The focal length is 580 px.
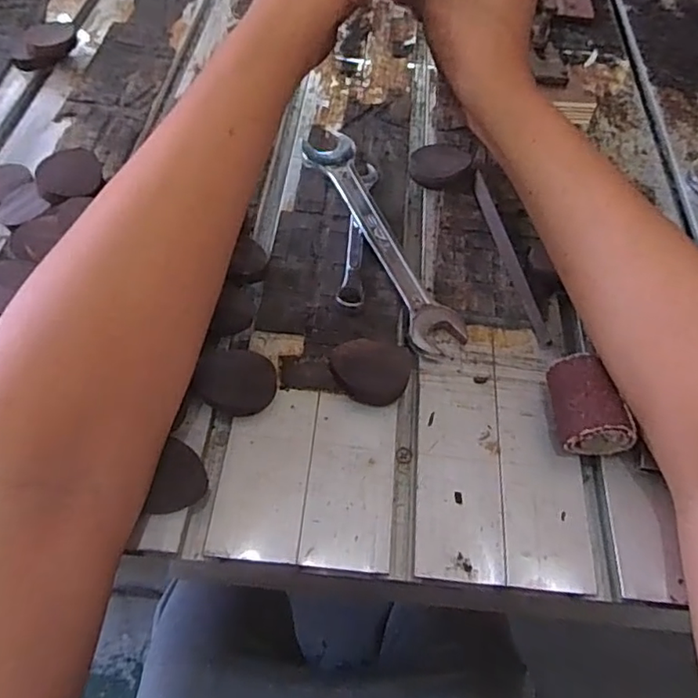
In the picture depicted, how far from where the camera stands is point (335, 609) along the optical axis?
3.054 ft

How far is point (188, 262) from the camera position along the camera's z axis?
0.859 ft

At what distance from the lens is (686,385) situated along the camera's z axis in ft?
0.841

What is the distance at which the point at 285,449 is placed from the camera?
0.304m

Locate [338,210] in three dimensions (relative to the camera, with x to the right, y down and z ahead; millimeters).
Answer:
(-8, -95, 395)

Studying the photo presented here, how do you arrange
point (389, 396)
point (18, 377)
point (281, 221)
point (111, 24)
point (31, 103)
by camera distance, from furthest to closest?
point (111, 24)
point (31, 103)
point (281, 221)
point (389, 396)
point (18, 377)

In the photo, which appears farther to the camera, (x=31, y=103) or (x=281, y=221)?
(x=31, y=103)

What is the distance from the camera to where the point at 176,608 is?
2.365 feet

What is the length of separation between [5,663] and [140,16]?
0.515m

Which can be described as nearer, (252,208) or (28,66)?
(252,208)

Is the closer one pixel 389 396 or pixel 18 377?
pixel 18 377

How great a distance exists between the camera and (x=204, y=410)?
1.024 ft

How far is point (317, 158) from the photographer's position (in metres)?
0.402

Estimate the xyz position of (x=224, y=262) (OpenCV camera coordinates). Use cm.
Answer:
(-6.1, -4.3, 28.6)

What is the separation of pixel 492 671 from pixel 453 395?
433 mm

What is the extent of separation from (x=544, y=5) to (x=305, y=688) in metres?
0.725

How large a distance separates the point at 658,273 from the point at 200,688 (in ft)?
1.980

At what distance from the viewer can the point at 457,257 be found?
1.247 ft

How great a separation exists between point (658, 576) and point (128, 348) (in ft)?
0.885

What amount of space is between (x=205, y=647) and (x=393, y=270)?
1.673ft

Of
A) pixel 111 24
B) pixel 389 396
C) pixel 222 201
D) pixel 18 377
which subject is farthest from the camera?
pixel 111 24

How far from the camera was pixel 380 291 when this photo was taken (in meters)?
0.360

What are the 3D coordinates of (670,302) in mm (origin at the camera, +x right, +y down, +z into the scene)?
(147, -21, 261)
